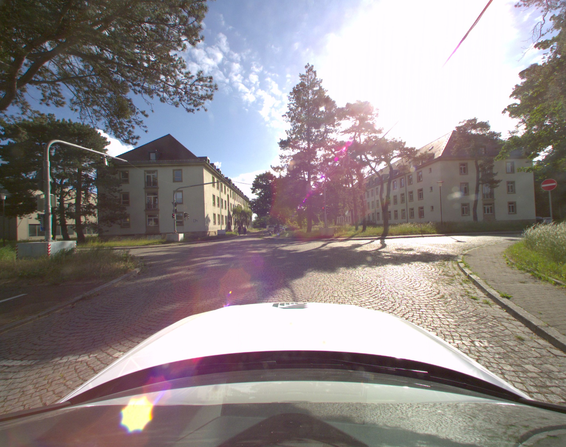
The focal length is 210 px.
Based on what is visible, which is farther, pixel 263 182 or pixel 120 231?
pixel 263 182

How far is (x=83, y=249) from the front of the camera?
36.6ft

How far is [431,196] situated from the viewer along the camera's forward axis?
38781 millimetres

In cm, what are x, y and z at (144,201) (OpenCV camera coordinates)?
(-2276, -329, 3377)

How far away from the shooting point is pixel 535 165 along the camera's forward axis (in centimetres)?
1252

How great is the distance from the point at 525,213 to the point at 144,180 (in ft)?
212

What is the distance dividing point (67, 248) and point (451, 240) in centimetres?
2355

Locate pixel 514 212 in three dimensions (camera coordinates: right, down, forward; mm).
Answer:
(39553, -1717, 36820)

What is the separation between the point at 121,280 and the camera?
6455mm

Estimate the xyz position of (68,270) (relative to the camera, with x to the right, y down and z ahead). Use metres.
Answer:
(-7.13, 1.55, 6.92)

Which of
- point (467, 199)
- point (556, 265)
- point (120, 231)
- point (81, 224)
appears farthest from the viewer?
point (467, 199)

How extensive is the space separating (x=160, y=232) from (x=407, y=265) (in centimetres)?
3589

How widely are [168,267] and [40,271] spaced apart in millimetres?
3622

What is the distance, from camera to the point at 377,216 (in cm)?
6010

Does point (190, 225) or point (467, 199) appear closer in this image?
point (190, 225)

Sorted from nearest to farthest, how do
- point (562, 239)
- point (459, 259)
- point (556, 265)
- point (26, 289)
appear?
1. point (556, 265)
2. point (26, 289)
3. point (562, 239)
4. point (459, 259)

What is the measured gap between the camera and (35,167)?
2654 cm

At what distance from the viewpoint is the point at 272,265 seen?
798cm

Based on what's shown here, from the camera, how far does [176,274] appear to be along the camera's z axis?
7117 millimetres

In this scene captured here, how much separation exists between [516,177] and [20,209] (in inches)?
2826

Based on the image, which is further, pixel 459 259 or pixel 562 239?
pixel 459 259

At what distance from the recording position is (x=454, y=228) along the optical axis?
23.0 metres

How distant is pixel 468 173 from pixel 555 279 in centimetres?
4160
